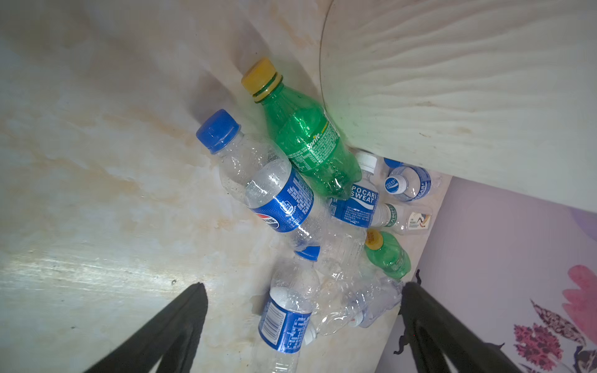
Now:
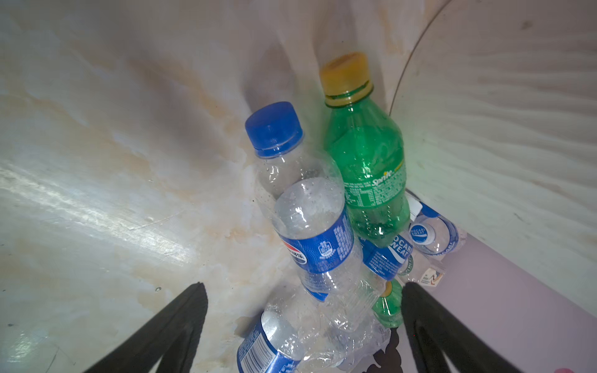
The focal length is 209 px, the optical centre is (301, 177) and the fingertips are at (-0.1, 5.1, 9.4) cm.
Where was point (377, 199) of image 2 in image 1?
[318, 158]
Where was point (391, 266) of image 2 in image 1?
[362, 214]
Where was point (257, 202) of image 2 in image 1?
[231, 193]
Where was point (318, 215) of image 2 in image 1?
[270, 182]
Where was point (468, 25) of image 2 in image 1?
[349, 8]
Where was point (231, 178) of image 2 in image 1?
[203, 179]
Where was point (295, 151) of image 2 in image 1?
[238, 141]
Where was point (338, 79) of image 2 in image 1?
[254, 80]
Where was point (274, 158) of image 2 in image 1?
[221, 150]
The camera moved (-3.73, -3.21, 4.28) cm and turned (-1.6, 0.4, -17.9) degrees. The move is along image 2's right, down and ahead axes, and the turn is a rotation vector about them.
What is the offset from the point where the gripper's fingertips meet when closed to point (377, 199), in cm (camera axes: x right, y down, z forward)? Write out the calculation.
Same point in image 1: (318, 158)
Lens distortion: small
With the camera's turn undone = (318, 158) rotated by (1.6, -0.4, 17.9) degrees = (323, 158)
Disparity in x = 323 - 377 = -54 px
Pixels from centre = 323 - 301 = 22 px
Depth = (focal length · move right - pixels from centre · move ahead) / disparity = (209 · (-3.73) - 22 · 4.28) / (-54) = (-779.57 - 94.16) / (-54) = -873.73 / (-54) = 16.2 cm
Right of the camera = (x - centre x) · depth / focal length = (377 - 301) · 16.2 / 209 = 5.9 cm
Down from the camera = (y - centre y) · depth / focal length = (199 - 177) · 16.2 / 209 = 1.7 cm
Offset = (right, down, depth) - fingertips = (5.9, 1.7, 16.2) - (-0.1, 5.1, 9.4) = (6.0, -3.4, 6.8) cm
Between the fingers? no
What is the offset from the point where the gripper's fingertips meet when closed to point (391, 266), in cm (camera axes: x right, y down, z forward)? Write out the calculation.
Same point in image 1: (362, 214)
Lens distortion: small
With the camera's turn undone = (362, 214) rotated by (1.6, -0.4, 17.9) degrees = (347, 225)
Disparity in x = 347 - 391 = -44 px
Pixels from centre = 347 - 301 = 46 px
Depth = (focal length · move right - pixels from centre · move ahead) / disparity = (209 · (-3.73) - 46 · 4.28) / (-44) = (-779.57 - 196.88) / (-44) = -976.45 / (-44) = 22.2 cm
Right of the camera ≈ 9.5 cm
Down from the camera ≈ 8.9 cm
Offset = (right, down, depth) - fingertips = (9.5, 8.9, 22.2) - (-0.1, 5.1, 9.4) = (9.6, 3.8, 12.8) cm
Between the fingers? no
